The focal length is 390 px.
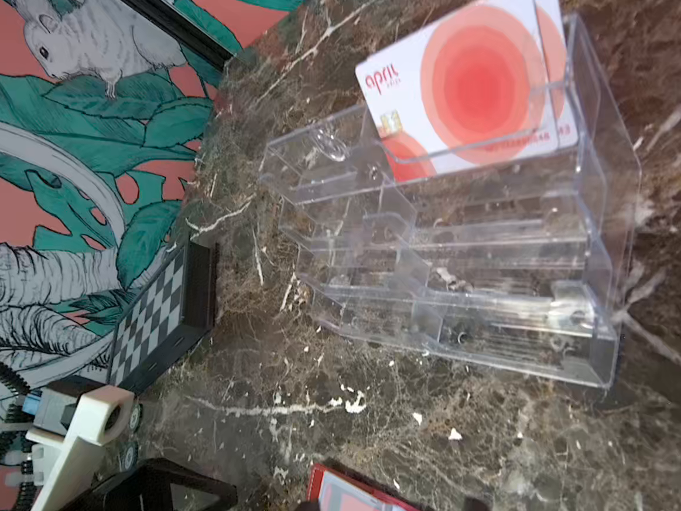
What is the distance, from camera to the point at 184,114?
80.0 centimetres

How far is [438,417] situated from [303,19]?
532mm

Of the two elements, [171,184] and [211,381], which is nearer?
[211,381]

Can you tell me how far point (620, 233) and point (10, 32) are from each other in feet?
2.697

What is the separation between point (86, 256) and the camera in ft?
2.309

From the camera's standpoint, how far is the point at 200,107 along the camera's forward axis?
817 millimetres

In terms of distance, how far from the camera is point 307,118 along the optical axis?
478mm

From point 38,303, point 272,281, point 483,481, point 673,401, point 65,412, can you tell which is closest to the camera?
point 673,401

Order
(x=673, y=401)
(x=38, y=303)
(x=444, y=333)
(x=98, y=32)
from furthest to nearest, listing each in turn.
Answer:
1. (x=98, y=32)
2. (x=38, y=303)
3. (x=444, y=333)
4. (x=673, y=401)

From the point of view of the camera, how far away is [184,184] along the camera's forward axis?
79.9 cm

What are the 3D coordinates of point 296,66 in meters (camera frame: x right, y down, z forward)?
(-0.052, -0.225, 0.545)

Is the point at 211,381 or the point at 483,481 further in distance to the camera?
the point at 211,381

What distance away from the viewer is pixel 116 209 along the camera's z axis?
731mm

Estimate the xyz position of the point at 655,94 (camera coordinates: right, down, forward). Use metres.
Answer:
(0.159, -0.076, 0.189)

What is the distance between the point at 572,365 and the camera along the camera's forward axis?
6.92 inches

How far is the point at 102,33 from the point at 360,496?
0.788 metres

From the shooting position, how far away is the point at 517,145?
0.156m

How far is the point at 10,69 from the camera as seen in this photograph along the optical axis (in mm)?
658

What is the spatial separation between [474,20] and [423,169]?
0.213 ft

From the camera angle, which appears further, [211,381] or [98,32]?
[98,32]

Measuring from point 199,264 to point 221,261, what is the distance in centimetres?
2.5

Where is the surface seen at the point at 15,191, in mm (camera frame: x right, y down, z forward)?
(-472, -83, 654)

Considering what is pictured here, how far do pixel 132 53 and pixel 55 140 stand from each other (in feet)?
0.625
